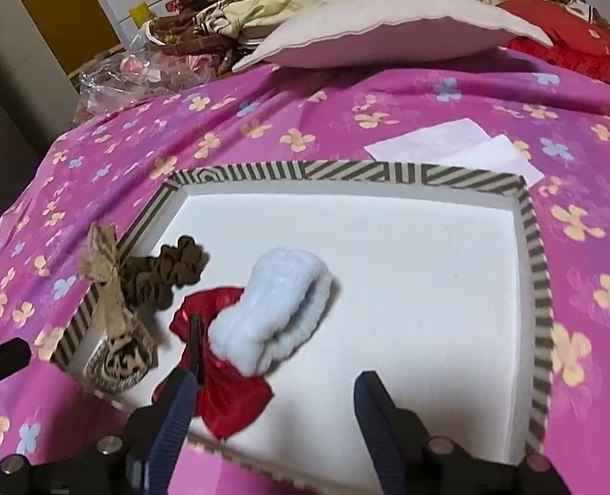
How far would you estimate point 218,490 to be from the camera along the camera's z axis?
0.164 metres

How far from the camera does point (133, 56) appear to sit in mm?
784

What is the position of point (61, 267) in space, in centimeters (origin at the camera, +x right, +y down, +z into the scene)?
(-30.3, 1.7, 35.7)

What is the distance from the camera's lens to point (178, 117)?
552 mm

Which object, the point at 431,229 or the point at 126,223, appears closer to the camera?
the point at 431,229

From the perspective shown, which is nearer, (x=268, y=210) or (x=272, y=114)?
(x=268, y=210)

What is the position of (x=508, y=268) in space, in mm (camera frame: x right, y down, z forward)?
(144, 11, 216)

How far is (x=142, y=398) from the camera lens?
21.5 centimetres

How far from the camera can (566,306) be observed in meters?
0.187

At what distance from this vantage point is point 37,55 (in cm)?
103.8

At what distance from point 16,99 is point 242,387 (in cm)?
189.1

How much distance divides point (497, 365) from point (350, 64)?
433 millimetres

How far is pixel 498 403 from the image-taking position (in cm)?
16.1

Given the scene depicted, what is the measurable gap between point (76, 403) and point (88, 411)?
1.9 cm

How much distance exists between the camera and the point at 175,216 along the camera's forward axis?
34.7 centimetres

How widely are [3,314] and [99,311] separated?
0.862 ft

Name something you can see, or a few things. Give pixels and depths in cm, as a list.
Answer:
- striped-rim box (539, 297): 16.9 cm
- pillow (389, 33): 37.1 cm
- red bow clip (230, 393): 19.0 cm
- brown scrunchie (167, 274): 26.4 cm
- tan ribbon bow (111, 274): 24.6 cm
- white fluffy scrunchie (281, 297): 20.0 cm

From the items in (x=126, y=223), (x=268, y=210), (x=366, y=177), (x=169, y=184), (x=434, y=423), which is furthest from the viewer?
(x=126, y=223)
